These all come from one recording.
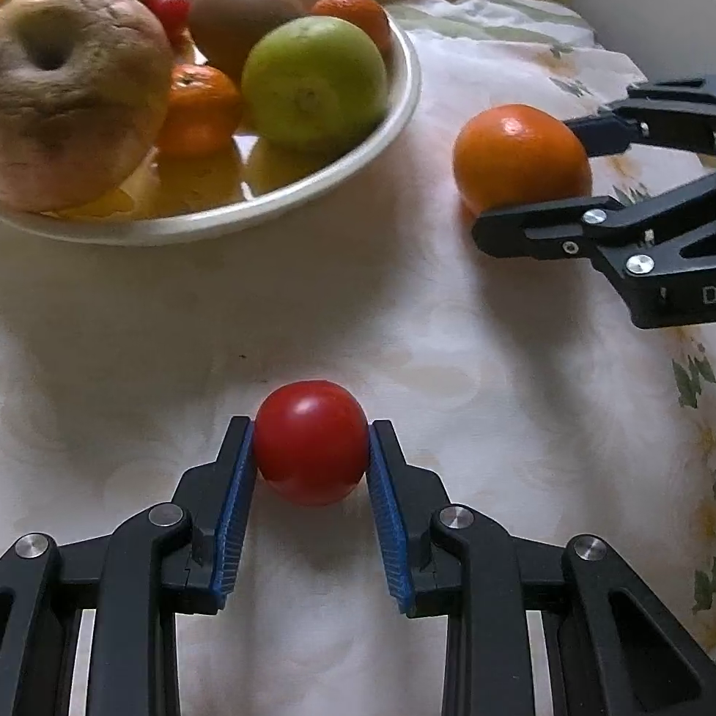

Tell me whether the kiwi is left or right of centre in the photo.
Left.
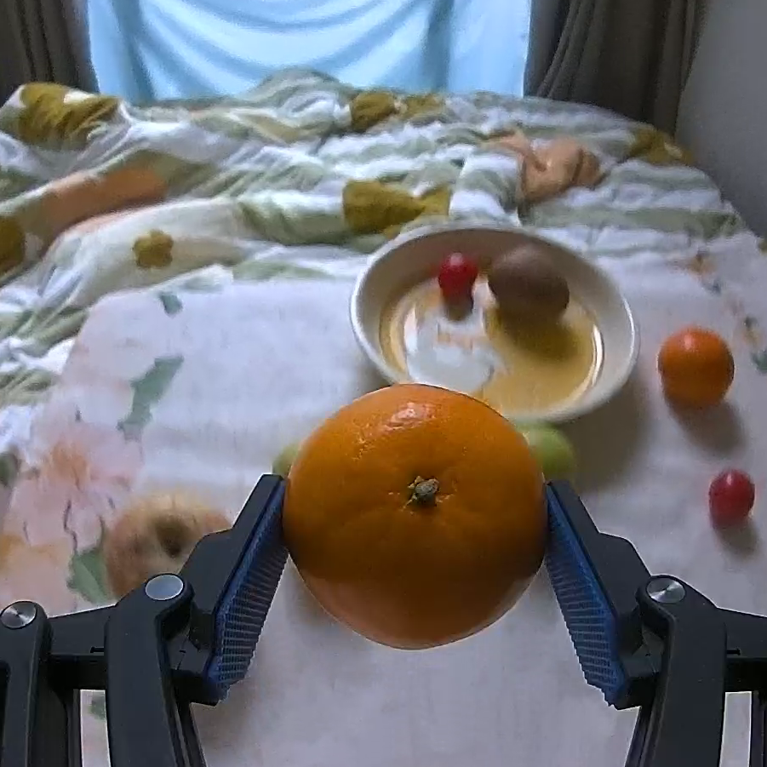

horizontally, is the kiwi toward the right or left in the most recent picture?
Right.
